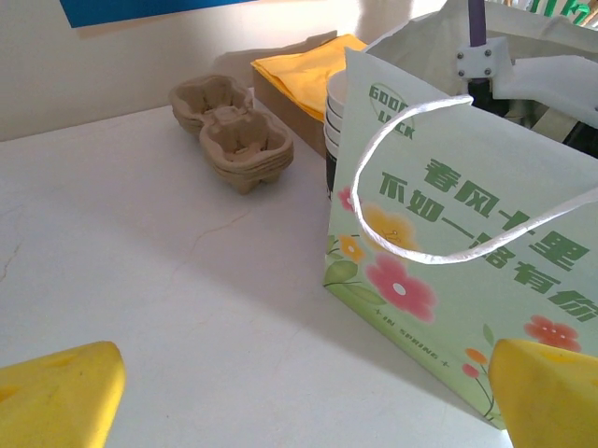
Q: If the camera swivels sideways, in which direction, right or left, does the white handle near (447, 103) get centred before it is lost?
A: right
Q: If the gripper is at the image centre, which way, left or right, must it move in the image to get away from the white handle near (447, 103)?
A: left
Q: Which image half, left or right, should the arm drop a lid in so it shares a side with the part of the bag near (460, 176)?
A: right
